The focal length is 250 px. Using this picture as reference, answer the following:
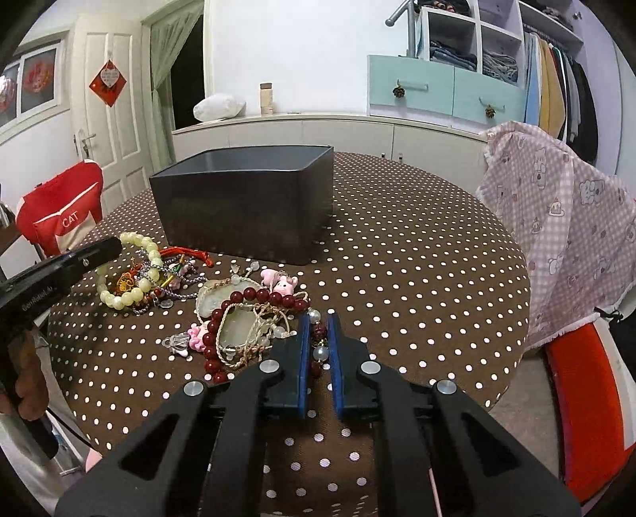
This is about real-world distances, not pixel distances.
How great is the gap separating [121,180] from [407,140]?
6.616ft

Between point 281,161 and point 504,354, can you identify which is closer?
point 504,354

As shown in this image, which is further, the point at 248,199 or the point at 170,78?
the point at 170,78

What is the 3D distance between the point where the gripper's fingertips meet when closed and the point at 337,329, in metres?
0.028

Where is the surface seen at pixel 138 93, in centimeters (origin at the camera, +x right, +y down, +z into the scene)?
(-154.8, -142.9, 131.8)

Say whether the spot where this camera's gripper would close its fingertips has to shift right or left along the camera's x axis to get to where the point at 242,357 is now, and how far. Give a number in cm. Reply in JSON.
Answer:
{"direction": "left", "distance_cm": 3.7}

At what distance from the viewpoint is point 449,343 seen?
0.382ft

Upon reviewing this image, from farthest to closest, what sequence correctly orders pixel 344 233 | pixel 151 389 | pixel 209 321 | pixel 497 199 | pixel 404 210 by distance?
1. pixel 497 199
2. pixel 404 210
3. pixel 344 233
4. pixel 209 321
5. pixel 151 389

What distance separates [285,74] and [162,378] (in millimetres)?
1576

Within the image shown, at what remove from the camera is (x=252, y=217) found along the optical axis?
0.159m

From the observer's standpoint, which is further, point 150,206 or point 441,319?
point 150,206

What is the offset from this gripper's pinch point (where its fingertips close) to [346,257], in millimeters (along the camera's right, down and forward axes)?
(21, -38, 51)

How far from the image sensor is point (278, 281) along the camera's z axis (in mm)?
152

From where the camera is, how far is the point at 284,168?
22.5cm

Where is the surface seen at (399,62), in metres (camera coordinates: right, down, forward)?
(0.336, -0.802, 0.722)

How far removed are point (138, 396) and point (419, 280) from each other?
0.186m

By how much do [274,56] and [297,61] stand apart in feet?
0.526

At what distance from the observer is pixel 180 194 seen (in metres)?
0.162

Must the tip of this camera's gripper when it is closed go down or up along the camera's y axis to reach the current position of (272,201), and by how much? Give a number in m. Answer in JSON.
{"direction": "up", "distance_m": 0.072}

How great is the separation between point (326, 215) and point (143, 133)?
7.651 feet

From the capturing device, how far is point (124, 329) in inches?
4.76

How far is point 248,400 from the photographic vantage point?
0.061 m

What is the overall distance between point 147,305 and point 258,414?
13.0cm

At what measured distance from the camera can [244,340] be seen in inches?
4.54

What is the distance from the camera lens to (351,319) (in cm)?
13.5

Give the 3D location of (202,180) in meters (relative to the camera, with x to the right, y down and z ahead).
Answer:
(-0.080, -0.055, 0.151)

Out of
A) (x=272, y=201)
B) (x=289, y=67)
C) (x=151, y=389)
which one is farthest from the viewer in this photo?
(x=289, y=67)
